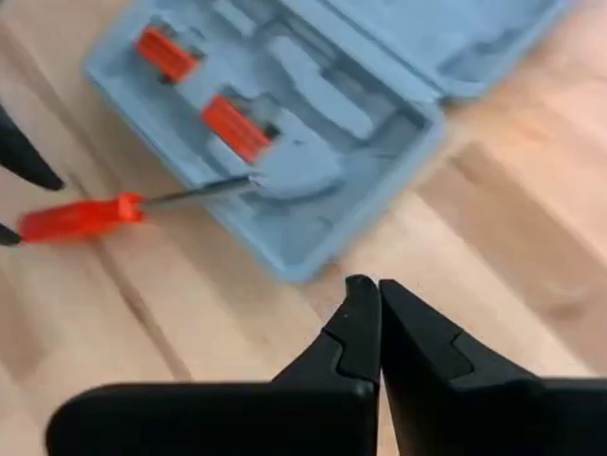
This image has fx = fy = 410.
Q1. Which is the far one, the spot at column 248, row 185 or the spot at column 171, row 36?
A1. spot at column 171, row 36

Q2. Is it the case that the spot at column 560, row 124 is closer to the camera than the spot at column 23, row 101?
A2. Yes

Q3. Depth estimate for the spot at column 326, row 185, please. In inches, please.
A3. 9

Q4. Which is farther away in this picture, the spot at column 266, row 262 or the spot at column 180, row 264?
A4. spot at column 180, row 264

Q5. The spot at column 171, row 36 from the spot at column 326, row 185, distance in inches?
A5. 6

